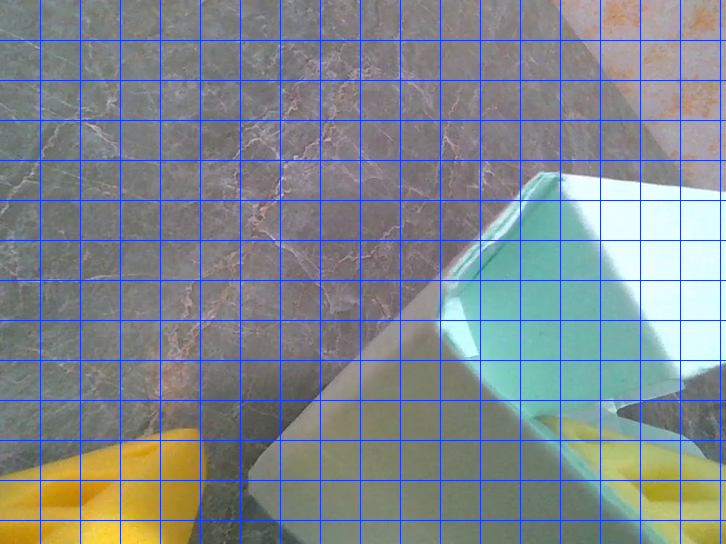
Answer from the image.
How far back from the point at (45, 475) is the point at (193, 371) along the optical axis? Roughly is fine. 6 cm
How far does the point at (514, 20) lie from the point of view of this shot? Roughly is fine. 39 cm
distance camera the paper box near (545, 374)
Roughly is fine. 8 cm
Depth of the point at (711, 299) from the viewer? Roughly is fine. 8 cm
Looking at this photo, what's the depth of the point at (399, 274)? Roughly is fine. 19 cm
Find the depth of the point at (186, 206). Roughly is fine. 15 cm
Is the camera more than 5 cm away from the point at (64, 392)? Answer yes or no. yes
